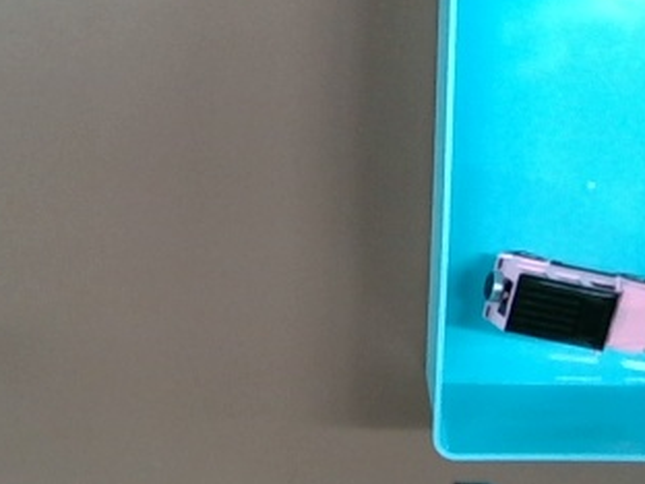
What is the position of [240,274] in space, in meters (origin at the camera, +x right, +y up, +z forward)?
(-0.061, -0.023, 0.594)

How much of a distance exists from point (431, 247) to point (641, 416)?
185 millimetres

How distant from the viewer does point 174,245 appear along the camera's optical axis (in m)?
0.59

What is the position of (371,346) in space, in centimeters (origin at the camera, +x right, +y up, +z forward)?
(3.6, -7.8, 60.8)

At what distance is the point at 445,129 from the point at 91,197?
0.862ft

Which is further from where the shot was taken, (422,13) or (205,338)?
(205,338)

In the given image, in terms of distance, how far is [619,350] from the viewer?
0.61 m

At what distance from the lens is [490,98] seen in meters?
0.57

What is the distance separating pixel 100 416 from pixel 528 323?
327 millimetres

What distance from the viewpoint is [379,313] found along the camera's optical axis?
603 millimetres

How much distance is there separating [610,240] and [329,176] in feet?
0.69

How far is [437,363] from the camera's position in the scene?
517mm

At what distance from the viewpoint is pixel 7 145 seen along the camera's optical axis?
1.871 ft

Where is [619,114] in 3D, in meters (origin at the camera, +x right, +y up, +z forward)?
(0.209, 0.090, 0.574)

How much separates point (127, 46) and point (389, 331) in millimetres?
283

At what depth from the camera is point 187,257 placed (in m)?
0.59

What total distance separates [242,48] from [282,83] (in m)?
0.04

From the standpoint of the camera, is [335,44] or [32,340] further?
[32,340]

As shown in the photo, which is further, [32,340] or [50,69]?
[32,340]

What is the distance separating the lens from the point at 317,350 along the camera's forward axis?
1.995 feet

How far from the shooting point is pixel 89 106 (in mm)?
565
